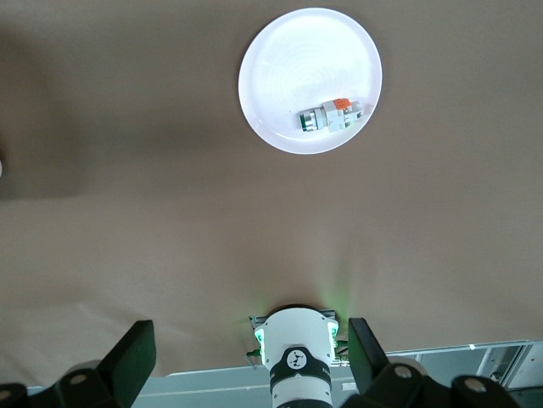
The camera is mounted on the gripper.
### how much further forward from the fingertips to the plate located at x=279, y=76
28.7 centimeters

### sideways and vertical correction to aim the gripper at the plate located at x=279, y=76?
right: 2.1 centimeters; up: 19.5 centimeters

